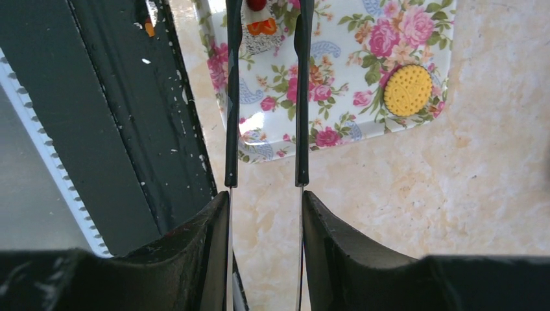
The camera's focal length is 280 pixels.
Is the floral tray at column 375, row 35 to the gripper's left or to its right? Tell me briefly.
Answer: I'm going with right.
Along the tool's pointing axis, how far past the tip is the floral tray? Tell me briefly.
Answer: Roughly 159 mm ahead of the tips.
